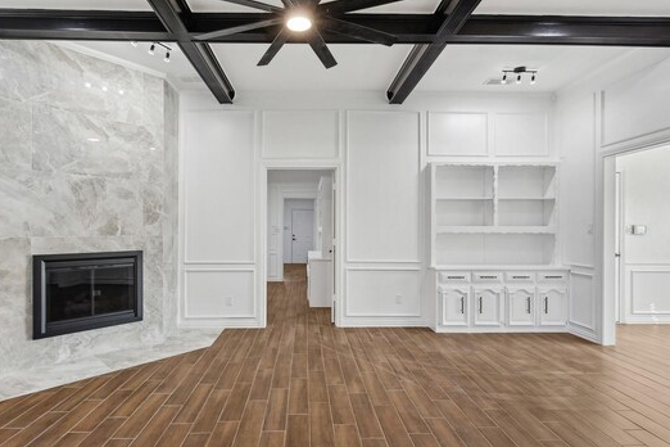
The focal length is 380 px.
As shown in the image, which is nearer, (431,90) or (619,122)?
(619,122)

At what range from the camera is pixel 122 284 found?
13.3 feet

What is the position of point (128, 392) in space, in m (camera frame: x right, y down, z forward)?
(-1.67, 1.36, 2.91)

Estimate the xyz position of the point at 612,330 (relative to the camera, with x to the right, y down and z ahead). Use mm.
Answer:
(3164, 1230, 4470)

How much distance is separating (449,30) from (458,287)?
2996 mm

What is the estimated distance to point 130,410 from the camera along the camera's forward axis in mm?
2623

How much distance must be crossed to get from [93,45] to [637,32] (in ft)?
16.7

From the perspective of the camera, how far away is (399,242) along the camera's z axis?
5175 millimetres

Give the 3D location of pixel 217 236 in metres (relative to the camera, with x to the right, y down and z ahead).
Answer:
(-1.59, 0.18, 4.95)

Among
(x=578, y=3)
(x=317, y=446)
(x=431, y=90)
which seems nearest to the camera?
(x=317, y=446)

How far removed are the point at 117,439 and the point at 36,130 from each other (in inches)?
116

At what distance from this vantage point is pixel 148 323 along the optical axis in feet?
13.8

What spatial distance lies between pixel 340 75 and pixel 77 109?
9.38 feet

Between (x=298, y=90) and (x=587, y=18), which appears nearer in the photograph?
(x=587, y=18)

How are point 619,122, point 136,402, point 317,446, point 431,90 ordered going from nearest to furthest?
point 317,446
point 136,402
point 619,122
point 431,90

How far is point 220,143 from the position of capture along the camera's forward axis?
4972 millimetres

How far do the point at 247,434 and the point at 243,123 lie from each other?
384cm

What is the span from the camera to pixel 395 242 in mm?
5172

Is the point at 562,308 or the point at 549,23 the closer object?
the point at 549,23

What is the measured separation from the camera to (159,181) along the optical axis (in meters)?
4.32

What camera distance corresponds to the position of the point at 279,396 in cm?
290

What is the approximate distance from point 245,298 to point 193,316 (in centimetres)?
73

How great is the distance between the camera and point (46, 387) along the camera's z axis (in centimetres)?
296
